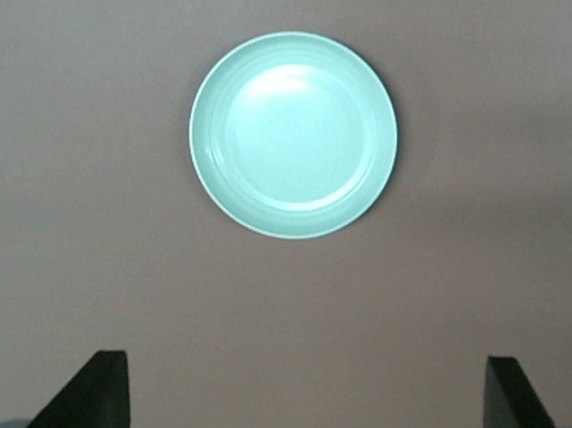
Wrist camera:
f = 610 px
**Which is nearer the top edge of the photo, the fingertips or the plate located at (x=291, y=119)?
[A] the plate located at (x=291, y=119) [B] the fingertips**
A

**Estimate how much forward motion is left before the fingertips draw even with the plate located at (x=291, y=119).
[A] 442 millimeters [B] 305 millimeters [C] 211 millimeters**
A

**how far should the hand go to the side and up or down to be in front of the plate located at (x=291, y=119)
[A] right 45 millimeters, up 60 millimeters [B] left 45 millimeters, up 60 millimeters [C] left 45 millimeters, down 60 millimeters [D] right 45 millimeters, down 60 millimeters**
B

